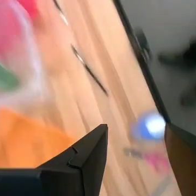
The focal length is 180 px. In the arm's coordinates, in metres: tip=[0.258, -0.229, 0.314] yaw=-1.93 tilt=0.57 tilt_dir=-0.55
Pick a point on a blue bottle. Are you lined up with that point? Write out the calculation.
Blue bottle: pixel (148, 126)
Spot straight below the gripper: (110, 134)
Gap right in the picture ~ 0.091 m
Gap up in the picture ~ 0.020 m
Picture right, in the arm's axes = (cos(yaw), sin(yaw)) = (cos(-1.93), sin(-1.93)) = (-0.352, -0.936)
Picture up, in the arm's axes = (-sin(yaw), cos(yaw)) = (0.936, -0.352)
Move = gap right * picture right + gap up * picture up = 0.091 * (-0.352, -0.936) + 0.020 * (0.936, -0.352) = (-0.013, -0.092) m
Target = tip + move = (0.258, -0.229) + (-0.013, -0.092) = (0.245, -0.321) m
Length of the move = sqrt((-0.013)**2 + (-0.092)**2) = 0.093 m
Lined up (within 0.02 m)? 0.093 >= 0.02, so no
